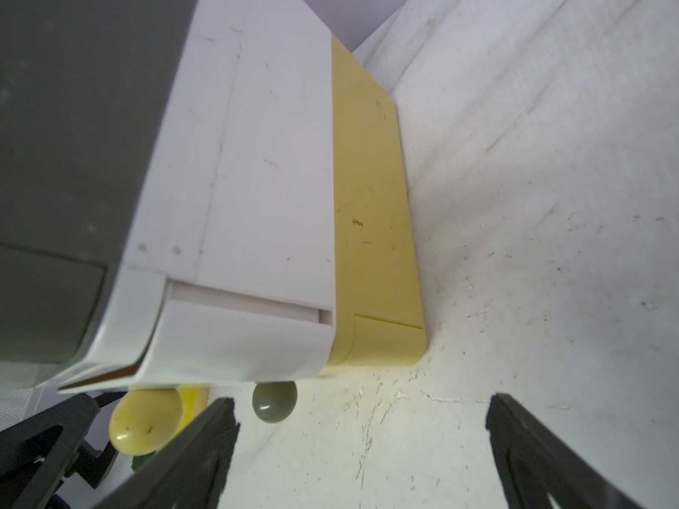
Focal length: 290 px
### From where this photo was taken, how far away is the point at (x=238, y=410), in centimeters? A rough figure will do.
about 30 centimeters

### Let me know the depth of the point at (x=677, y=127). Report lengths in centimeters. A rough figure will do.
about 11 centimeters

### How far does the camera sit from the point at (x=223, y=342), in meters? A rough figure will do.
about 0.09 meters

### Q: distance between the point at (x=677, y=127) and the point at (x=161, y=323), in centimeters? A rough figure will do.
about 20 centimeters

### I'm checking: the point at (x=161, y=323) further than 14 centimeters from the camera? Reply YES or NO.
NO

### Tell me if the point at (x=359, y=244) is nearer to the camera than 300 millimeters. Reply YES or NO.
YES

